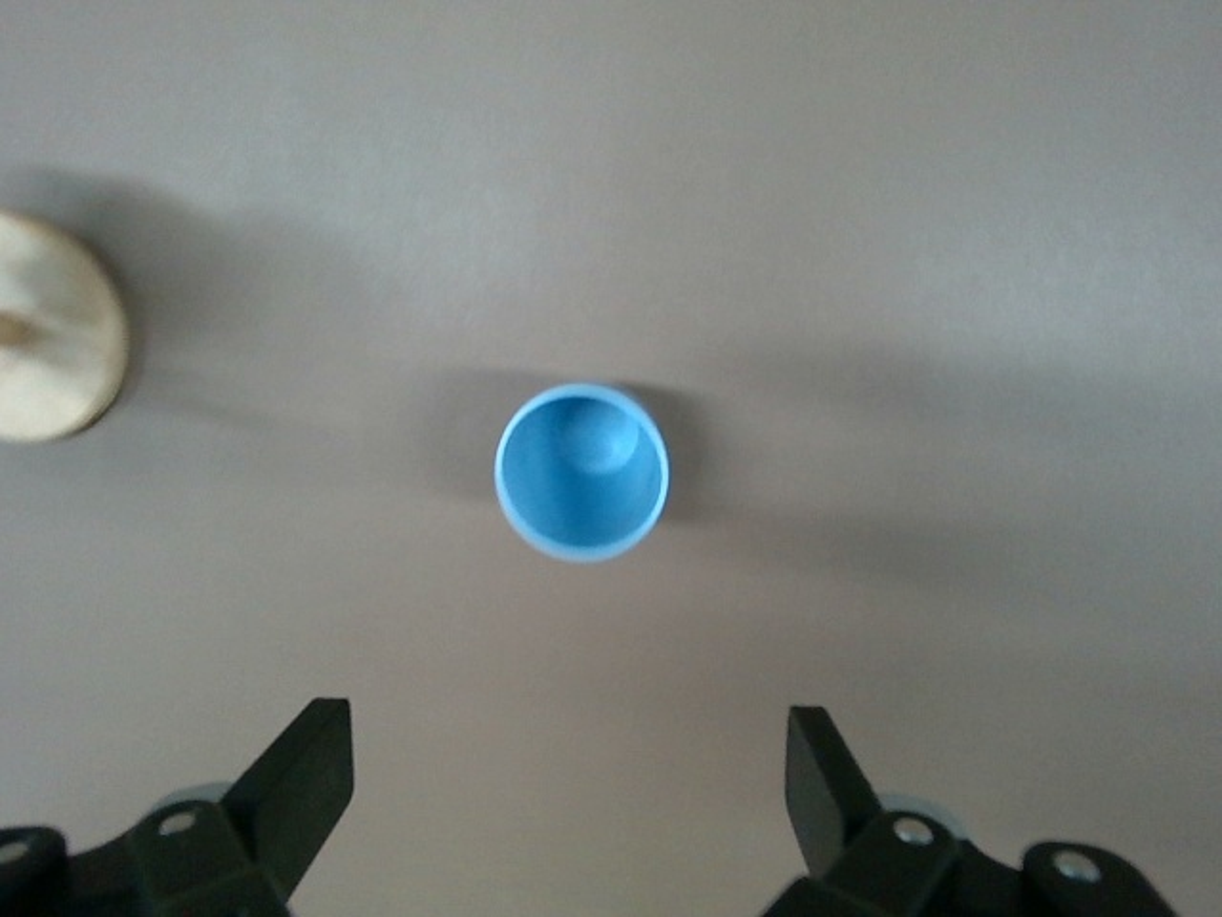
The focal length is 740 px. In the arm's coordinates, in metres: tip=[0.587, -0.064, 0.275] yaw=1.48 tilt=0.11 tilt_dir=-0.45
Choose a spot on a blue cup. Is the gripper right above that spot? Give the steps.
Blue cup: pixel (583, 467)
Spot straight below the gripper: (615, 496)
Error right in the image ≈ -0.020 m
Error up in the image ≈ 0.009 m
Image right, in the arm's axes = (cos(yaw), sin(yaw)) = (cos(1.48), sin(1.48)) = (0.091, 0.996)
Image up, in the arm's axes = (-sin(yaw), cos(yaw)) = (-0.996, 0.091)
Move = error right · image right + error up · image up = -0.020 · (0.091, 0.996) + 0.009 · (-0.996, 0.091) = (-0.011, -0.019) m
Goal = tip + move = (0.587, -0.064) + (-0.011, -0.019) = (0.576, -0.083) m
Distance to move = √((-0.011)² + (-0.019)²) = 0.022 m
Lined up (within 0.02 m)? 0.022 ≥ 0.02, so no
